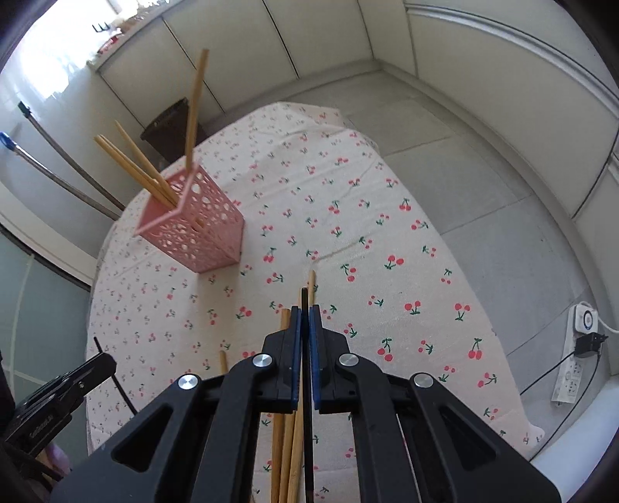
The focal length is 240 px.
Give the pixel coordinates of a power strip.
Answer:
[576, 371]

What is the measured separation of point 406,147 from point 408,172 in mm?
112

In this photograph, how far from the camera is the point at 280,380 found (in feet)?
0.240

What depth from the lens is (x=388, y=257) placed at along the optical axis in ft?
0.680

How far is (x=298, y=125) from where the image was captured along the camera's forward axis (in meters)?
0.347

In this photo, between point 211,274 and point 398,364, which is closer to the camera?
point 398,364

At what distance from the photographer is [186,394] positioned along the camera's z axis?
5.9 centimetres

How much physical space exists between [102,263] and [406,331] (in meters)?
0.615

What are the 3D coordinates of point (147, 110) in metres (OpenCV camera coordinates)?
(-0.777, -0.717, 0.814)

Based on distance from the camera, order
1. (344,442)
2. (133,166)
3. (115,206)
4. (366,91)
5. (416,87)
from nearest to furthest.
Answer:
(344,442) < (133,166) < (115,206) < (416,87) < (366,91)

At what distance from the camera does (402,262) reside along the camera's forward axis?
7.88 inches

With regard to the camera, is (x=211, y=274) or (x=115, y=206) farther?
(x=115, y=206)

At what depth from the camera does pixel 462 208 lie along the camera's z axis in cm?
47.1

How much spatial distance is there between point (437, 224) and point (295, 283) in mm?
407

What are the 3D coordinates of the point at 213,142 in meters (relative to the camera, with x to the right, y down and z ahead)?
(-0.190, -0.235, 0.431)

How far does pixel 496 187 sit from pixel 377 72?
916 mm

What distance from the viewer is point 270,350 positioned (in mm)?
88

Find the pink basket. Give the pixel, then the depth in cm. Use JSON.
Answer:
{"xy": [193, 228], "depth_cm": 20.1}

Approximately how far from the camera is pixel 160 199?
224mm
